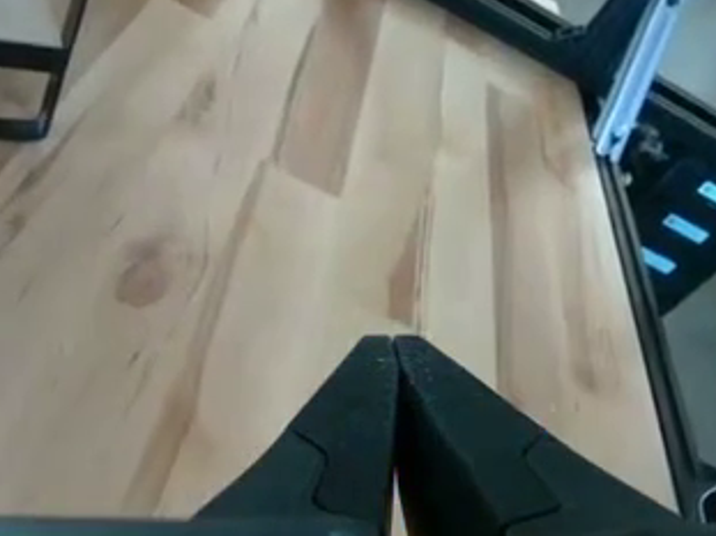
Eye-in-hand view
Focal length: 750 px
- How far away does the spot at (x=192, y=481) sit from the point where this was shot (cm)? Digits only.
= 23.1
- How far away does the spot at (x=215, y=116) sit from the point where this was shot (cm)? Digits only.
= 36.1
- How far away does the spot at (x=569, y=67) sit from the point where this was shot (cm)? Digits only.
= 62.4
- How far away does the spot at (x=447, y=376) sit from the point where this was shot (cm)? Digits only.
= 9.1
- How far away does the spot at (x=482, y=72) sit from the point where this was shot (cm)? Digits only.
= 55.4
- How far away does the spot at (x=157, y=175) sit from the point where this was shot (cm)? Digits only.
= 31.4
